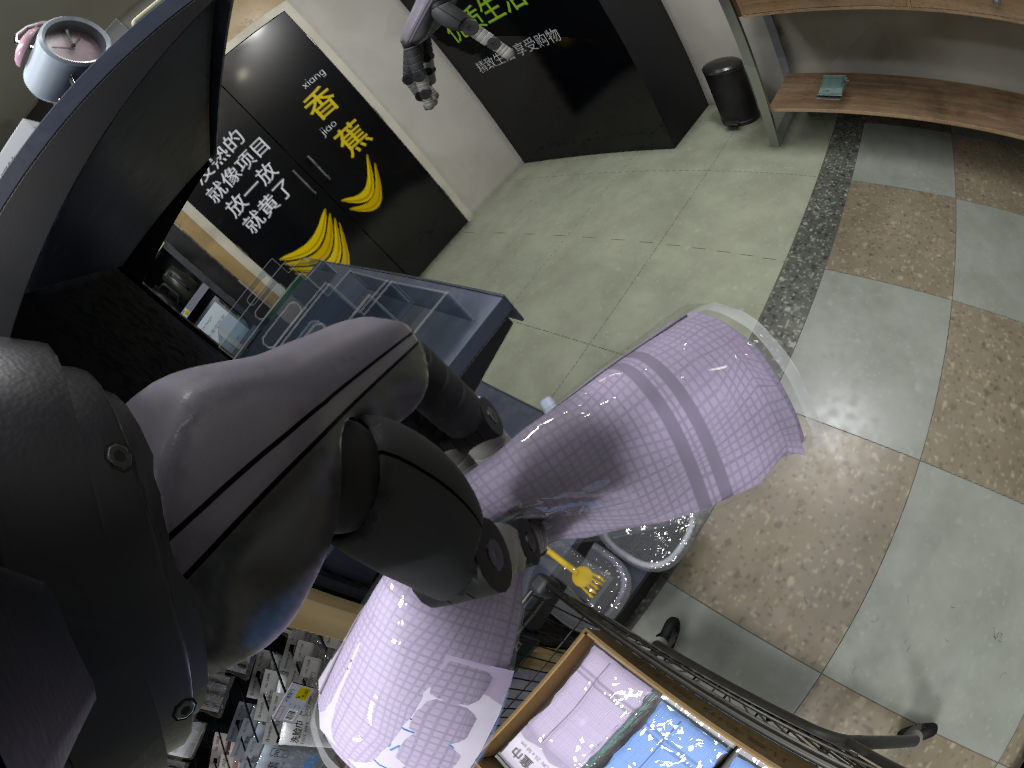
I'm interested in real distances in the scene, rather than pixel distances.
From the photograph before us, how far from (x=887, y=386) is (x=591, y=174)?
2.147m

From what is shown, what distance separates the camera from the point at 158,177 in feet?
1.869

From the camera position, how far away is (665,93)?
2043 mm

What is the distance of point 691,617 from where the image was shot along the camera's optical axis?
0.958 metres

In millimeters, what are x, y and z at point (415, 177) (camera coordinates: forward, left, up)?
(2755, 659, 1410)

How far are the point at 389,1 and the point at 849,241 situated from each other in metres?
3.096

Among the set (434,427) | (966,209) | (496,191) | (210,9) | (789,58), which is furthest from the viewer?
(496,191)

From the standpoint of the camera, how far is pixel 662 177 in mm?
2109

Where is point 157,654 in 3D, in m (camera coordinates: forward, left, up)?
(0.029, 0.036, -0.028)

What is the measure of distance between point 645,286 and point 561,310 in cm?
39.4

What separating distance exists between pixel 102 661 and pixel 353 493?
2.01 inches

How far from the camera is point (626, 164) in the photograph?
238.8 centimetres

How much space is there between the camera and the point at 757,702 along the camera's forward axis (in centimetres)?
53.0

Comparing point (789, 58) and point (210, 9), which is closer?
point (210, 9)

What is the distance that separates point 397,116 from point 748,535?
3.013m

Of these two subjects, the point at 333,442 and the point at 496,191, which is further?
the point at 496,191

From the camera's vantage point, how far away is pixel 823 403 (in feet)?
3.456

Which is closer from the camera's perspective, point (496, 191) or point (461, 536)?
point (461, 536)

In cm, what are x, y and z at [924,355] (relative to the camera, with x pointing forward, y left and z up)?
(90.4, -121.6, 8.4)

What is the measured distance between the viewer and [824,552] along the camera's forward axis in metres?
0.850

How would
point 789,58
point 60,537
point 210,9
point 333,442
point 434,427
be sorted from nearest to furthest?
point 60,537 → point 333,442 → point 434,427 → point 210,9 → point 789,58

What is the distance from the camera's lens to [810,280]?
50.42 inches

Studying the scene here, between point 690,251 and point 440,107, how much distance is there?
83.71 inches
